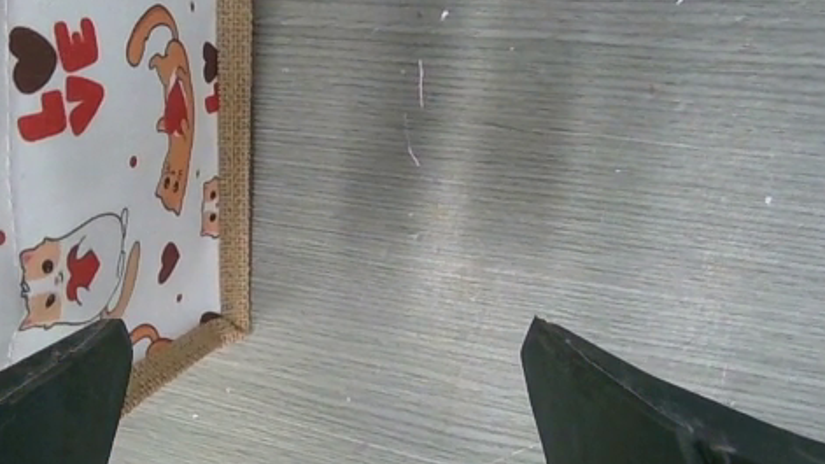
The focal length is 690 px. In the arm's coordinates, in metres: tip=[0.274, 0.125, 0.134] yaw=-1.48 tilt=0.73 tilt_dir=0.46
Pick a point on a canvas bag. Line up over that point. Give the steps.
Canvas bag: at (84, 123)
Where the gripper would land: (427, 238)
Gap right in the image ~ -0.072 m
Gap up in the image ~ 0.045 m
Image right, in the arm's axes = (cos(yaw), sin(yaw)) = (cos(-1.48), sin(-1.48)) = (0.091, -0.996)
Image up, in the arm's axes = (-sin(yaw), cos(yaw)) = (0.996, 0.091)
Move = gap right * image right + gap up * image up = -0.072 * (0.091, -0.996) + 0.045 * (0.996, 0.091) = (0.038, 0.076) m
Goal = tip + move = (0.274, 0.125) + (0.038, 0.076) = (0.312, 0.201) m
Length of the move = sqrt(0.038**2 + 0.076**2) = 0.085 m
Already lined up (within 0.02 m)? 0.085 >= 0.02, so no
